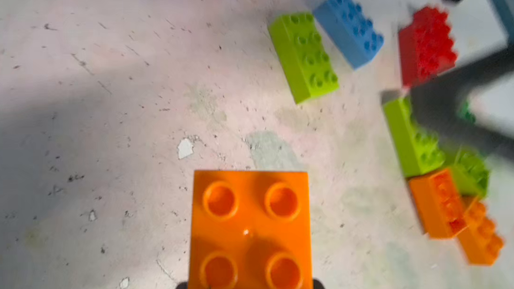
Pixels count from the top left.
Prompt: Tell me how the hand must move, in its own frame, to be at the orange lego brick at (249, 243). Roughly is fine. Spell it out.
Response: right: zero centimetres; up: two centimetres; back: zero centimetres

